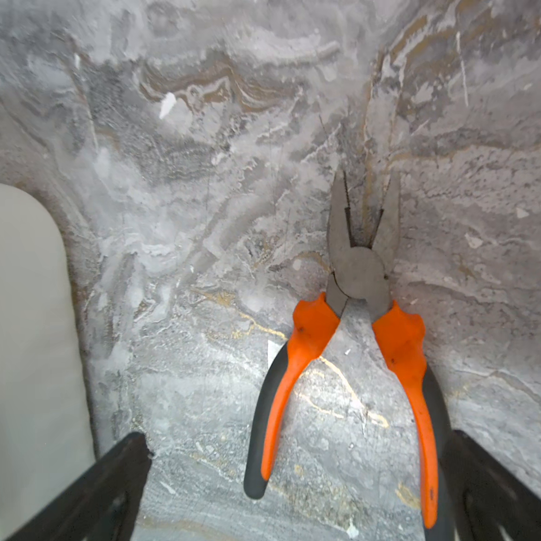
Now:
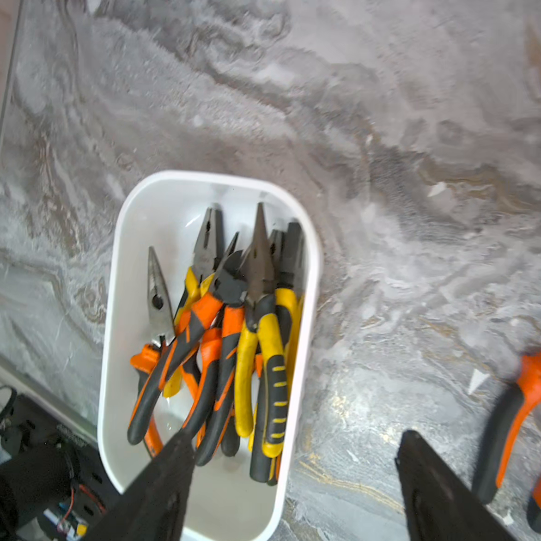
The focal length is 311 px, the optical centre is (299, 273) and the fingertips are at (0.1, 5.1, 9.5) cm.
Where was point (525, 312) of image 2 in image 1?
[306, 247]
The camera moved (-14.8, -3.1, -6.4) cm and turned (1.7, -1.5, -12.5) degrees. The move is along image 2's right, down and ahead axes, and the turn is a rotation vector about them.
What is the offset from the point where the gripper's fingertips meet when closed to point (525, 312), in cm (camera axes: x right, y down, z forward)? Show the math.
In image 1: (306, 247)
Lens distortion: small
Without the rotation = (306, 247) rotated by (-1.7, 1.5, 12.5) degrees = (319, 259)
Shift in x = 319 - 525 = -206 px
Pixels from centre = 319 - 299 = 20 px
Depth = (focal length * move right - pixels from centre * move ahead) / shift = (311 * (-14.8) - 20 * (-6.4)) / (-206) = (-4602.8 - (-128)) / (-206) = -4474.8 / (-206) = 21.7 cm
Right of the camera ~ 15.9 cm
Down from the camera ~ 2.5 cm
Offset = (right, down, depth) - fingertips = (15.9, 2.5, 21.7) - (0.1, 5.1, 9.5) = (15.8, -2.6, 12.2) cm
Is that point where the fingertips would close? no
